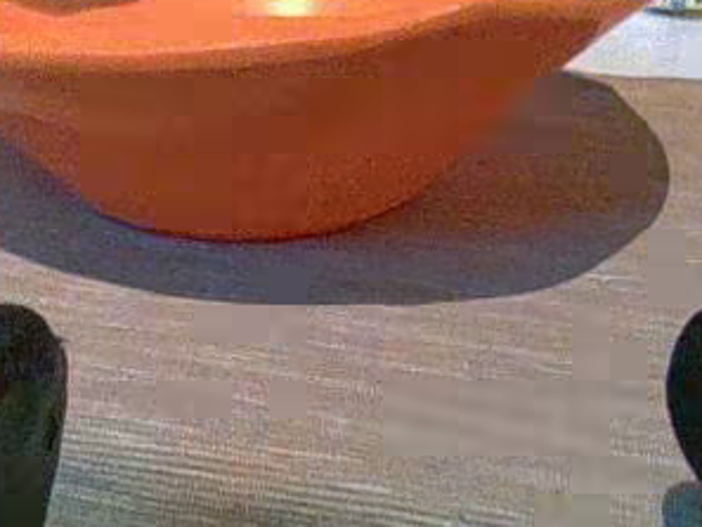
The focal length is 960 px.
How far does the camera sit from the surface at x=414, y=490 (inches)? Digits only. 5.3
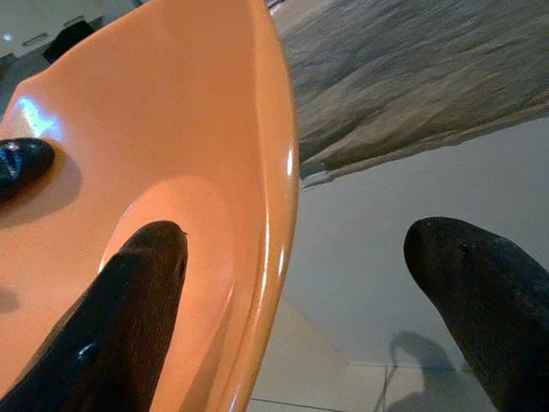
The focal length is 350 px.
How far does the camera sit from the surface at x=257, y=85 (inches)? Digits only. 3.8
